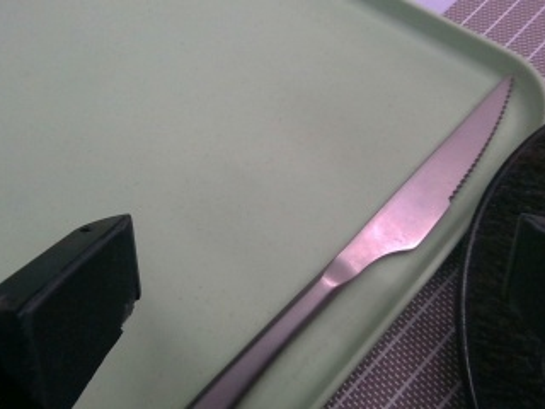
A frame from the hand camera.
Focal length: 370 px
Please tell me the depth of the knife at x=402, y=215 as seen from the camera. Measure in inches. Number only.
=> 6.2
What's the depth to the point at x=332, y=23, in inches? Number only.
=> 8.1
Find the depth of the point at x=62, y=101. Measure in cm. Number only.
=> 21.2
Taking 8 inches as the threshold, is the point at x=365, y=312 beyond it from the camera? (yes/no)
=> no
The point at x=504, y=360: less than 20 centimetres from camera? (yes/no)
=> yes
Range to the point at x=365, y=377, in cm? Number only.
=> 13.7
